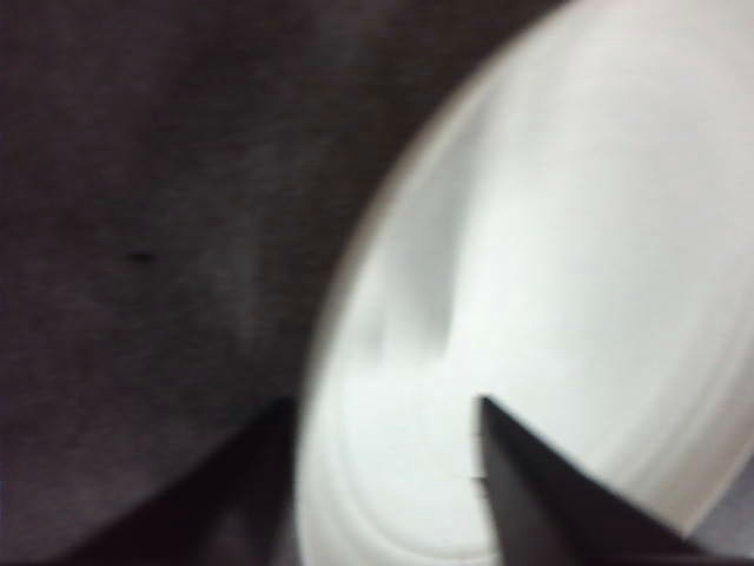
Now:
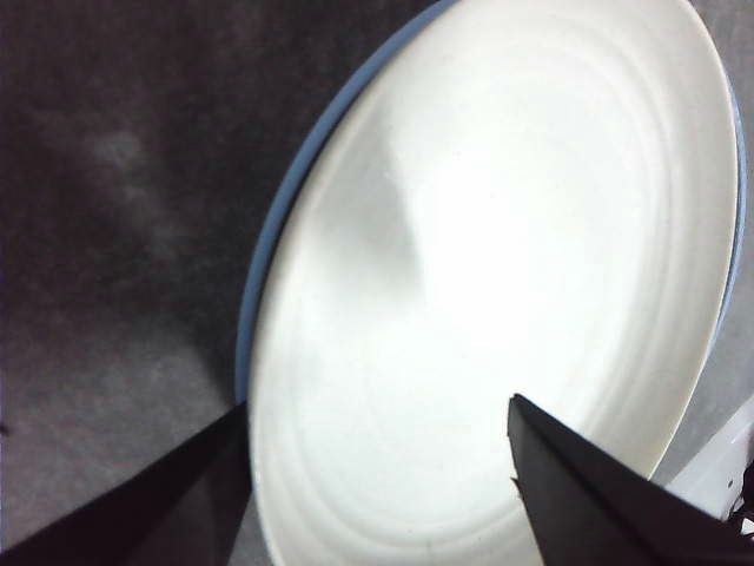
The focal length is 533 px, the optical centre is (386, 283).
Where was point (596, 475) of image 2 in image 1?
on the gripper
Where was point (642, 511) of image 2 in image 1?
on the gripper
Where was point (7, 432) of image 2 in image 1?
out of view
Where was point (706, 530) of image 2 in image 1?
on the gripper
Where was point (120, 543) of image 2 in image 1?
on the gripper
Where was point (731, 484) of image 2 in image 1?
out of view
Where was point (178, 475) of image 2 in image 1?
on the gripper
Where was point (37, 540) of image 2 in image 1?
on the gripper
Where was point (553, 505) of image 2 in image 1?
on the gripper
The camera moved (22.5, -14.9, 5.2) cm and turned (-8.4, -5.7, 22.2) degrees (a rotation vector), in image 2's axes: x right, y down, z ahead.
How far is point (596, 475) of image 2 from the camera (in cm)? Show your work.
In image 1: it moves with the camera, so can't triangulate
Depth ~ 8.6 cm
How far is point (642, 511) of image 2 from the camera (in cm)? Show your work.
In image 1: it moves with the camera, so can't triangulate
Depth ~ 7.6 cm
